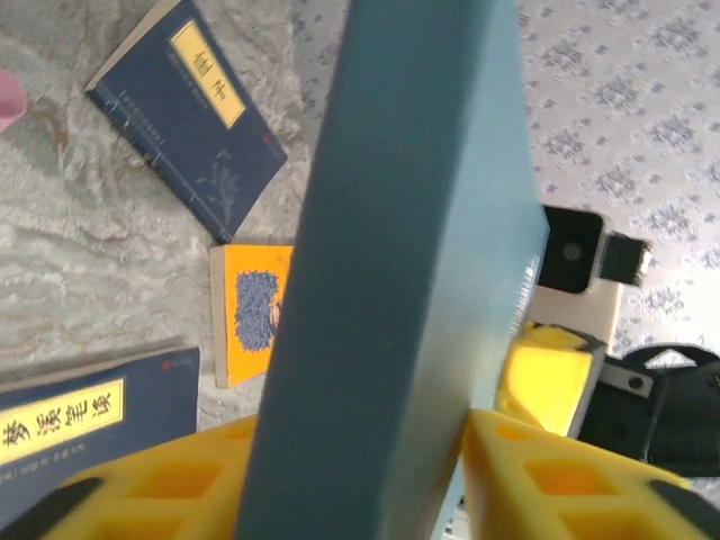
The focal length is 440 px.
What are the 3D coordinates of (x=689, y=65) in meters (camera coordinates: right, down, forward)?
(0.406, -0.257, 0.548)

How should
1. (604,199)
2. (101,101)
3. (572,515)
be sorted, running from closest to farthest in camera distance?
1. (572,515)
2. (101,101)
3. (604,199)

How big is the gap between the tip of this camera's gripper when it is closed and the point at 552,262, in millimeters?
160

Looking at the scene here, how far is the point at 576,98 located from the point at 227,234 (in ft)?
1.617

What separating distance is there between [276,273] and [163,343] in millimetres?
173

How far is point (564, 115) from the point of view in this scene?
60.6 cm

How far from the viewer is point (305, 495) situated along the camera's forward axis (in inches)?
2.15

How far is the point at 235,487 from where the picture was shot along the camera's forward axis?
0.062m

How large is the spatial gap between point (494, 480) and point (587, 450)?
0.017m

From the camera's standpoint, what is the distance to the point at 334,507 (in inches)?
2.15

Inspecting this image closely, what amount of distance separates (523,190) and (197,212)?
367 millimetres

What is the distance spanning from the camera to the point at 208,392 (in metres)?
0.428

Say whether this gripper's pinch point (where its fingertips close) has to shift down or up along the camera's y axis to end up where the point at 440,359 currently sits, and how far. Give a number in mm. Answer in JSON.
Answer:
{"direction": "up", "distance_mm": 22}

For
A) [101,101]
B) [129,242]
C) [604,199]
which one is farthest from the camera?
[604,199]

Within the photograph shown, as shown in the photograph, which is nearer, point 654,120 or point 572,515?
point 572,515

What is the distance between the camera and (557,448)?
0.073 m

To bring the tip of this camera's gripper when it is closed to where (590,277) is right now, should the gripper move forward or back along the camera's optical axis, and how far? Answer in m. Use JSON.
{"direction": "forward", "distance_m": 0.117}

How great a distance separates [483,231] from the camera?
7.3 centimetres

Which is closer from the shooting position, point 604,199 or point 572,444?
point 572,444

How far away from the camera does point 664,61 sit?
554mm

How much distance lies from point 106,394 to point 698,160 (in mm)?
710

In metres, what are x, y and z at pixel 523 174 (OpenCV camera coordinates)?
(0.035, -0.021, 0.096)

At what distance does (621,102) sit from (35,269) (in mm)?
666

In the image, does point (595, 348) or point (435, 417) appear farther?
point (595, 348)

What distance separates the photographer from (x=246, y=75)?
50.8 cm

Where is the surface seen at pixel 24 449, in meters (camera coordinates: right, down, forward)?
(-0.202, 0.106, 0.259)

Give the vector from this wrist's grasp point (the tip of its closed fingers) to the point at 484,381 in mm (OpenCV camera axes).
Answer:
(28, -7, 16)
